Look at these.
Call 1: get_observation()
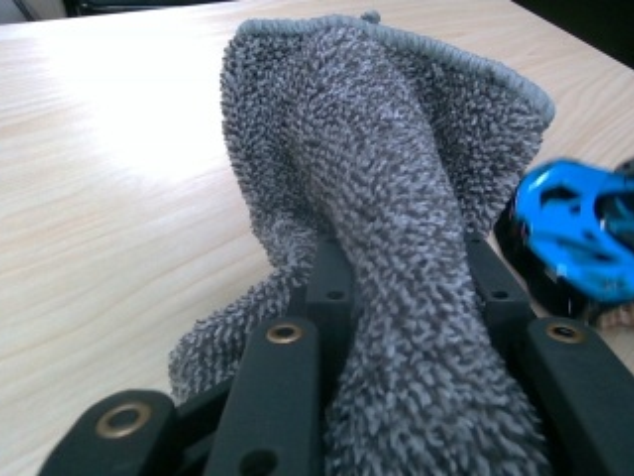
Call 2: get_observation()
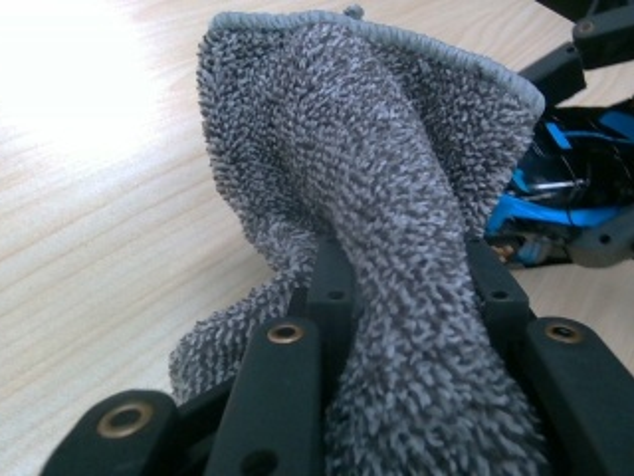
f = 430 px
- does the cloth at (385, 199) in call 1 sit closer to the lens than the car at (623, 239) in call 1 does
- yep
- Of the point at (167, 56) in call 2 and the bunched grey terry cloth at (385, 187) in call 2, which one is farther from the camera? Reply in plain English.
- It would be the point at (167, 56) in call 2.
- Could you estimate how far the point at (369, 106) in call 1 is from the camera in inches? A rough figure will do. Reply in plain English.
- About 4 inches from the camera.
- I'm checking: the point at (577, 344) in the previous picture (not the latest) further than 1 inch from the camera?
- yep
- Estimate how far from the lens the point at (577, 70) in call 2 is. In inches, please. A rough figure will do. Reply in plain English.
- I'd estimate 6 inches.
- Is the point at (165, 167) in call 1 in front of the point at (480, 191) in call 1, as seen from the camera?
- nope
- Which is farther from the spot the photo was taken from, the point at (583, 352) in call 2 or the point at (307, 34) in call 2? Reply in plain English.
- The more distant is the point at (307, 34) in call 2.
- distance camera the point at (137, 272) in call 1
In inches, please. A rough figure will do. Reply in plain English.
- It's 8 inches away.
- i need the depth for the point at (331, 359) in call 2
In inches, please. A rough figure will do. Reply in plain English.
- I'd say 3 inches.
